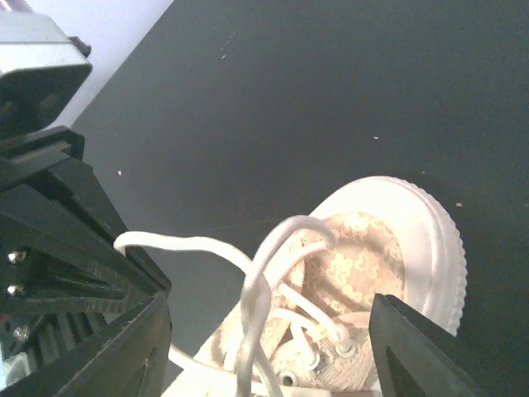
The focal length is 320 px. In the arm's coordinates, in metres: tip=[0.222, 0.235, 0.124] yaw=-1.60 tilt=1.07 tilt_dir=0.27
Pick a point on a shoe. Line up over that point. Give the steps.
Shoe: at (397, 247)
Going straight down, the gripper lands at: (340, 341)
Offset right in the picture ≈ 0.032 m
Offset up in the picture ≈ 0.040 m
Picture right, in the arm's axes = (cos(yaw), sin(yaw)) = (cos(-1.60), sin(-1.60)) = (-0.029, -1.000)
Picture up, in the arm's axes = (-sin(yaw), cos(yaw)) = (1.000, -0.029)
Move = offset right × picture right + offset up × picture up = 0.032 × (-0.029, -1.000) + 0.040 × (1.000, -0.029) = (0.039, -0.033) m
Target = tip + move = (0.222, 0.235) + (0.039, -0.033) = (0.261, 0.202) m
Length of the move = √(0.039² + (-0.033)²) = 0.051 m
Lined up before the move (within 0.02 m)? 0.051 ≥ 0.02, so no
